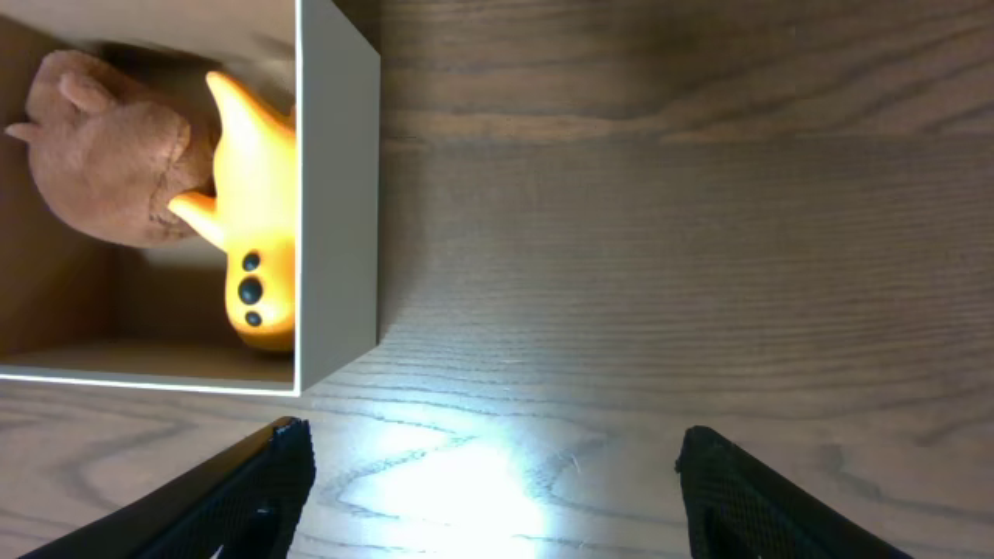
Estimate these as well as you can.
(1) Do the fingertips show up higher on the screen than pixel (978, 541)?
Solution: Yes.
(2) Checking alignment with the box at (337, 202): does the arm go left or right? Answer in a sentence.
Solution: With respect to the fingers, the box at (337, 202) is located on the left.
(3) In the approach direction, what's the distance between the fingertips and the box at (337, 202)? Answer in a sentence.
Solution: Along the tool axis, the box at (337, 202) sits beyond the tool tip by 6.9 inches.
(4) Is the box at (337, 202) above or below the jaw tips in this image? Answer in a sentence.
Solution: The box at (337, 202) appears above the jaw tips in the image.
